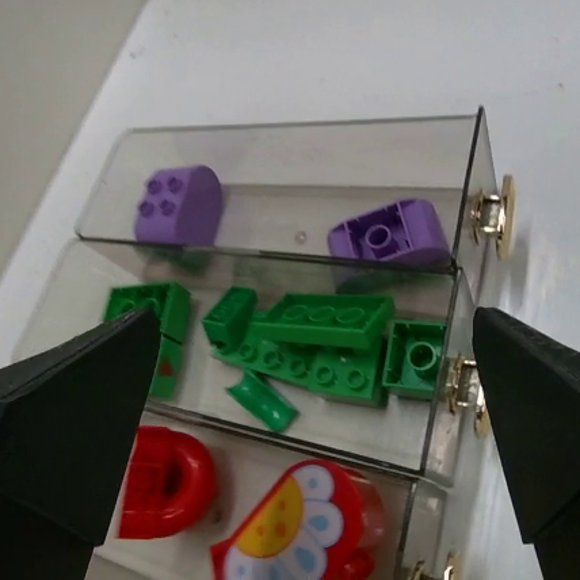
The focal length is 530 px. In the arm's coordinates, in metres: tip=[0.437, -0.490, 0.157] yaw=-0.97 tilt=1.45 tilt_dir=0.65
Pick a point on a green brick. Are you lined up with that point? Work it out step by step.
Green brick: pixel (413, 359)
Going straight down, the gripper lands at: (421, 427)
Error right in the image ≈ 0.003 m
Error up in the image ≈ 0.026 m
Image right, in the arm's axes = (cos(yaw), sin(yaw)) = (cos(-0.97), sin(-0.97)) = (0.565, -0.825)
Image up, in the arm's axes = (-sin(yaw), cos(yaw)) = (0.825, 0.565)
Move = error right · image right + error up · image up = 0.003 · (0.565, -0.825) + 0.026 · (0.825, 0.565) = (0.023, 0.012) m
Target = tip + move = (0.437, -0.490) + (0.023, 0.012) = (0.460, -0.478) m
Distance to move = √(0.023² + 0.012²) = 0.026 m
Lined up (within 0.02 m)? 0.026 ≥ 0.02, so no
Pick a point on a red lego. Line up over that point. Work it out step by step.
Red lego: pixel (170, 492)
Going straight down, the gripper lands at: (421, 427)
Error right in the image ≈ -0.114 m
Error up in the image ≈ -0.028 m
Image right, in the arm's axes = (cos(yaw), sin(yaw)) = (cos(-0.97), sin(-0.97)) = (0.565, -0.825)
Image up, in the arm's axes = (-sin(yaw), cos(yaw)) = (0.825, 0.565)
Move = error right · image right + error up · image up = -0.114 · (0.565, -0.825) + (-0.028) · (0.825, 0.565) = (-0.088, 0.078) m
Target = tip + move = (0.437, -0.490) + (-0.088, 0.078) = (0.349, -0.412) m
Distance to move = √((-0.088)² + 0.078²) = 0.118 m
Lined up already (within 0.02 m)? 0.118 ≥ 0.02, so no
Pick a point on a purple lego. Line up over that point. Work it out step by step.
Purple lego: pixel (182, 201)
Going straight down, the gripper lands at: (421, 427)
Error right in the image ≈ -0.122 m
Error up in the image ≈ 0.133 m
Image right, in the arm's axes = (cos(yaw), sin(yaw)) = (cos(-0.97), sin(-0.97)) = (0.565, -0.825)
Image up, in the arm's axes = (-sin(yaw), cos(yaw)) = (0.825, 0.565)
Move = error right · image right + error up · image up = -0.122 · (0.565, -0.825) + 0.133 · (0.825, 0.565) = (0.041, 0.176) m
Target = tip + move = (0.437, -0.490) + (0.041, 0.176) = (0.478, -0.314) m
Distance to move = √(0.041² + 0.176²) = 0.181 m
Lined up already (within 0.02 m)? 0.181 ≥ 0.02, so no
